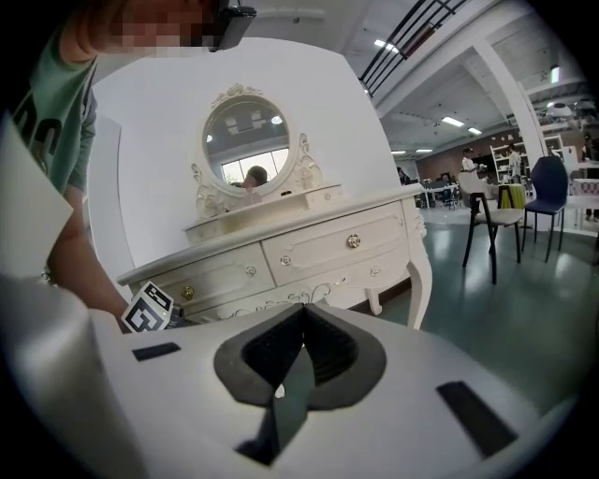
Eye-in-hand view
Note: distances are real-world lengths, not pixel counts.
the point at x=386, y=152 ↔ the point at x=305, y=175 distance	61.1 cm.
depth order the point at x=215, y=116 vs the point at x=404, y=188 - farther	The point at x=215, y=116.
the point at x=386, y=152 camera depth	76.9 cm.
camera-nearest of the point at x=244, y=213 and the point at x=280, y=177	The point at x=244, y=213.
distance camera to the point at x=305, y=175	65.5 cm.
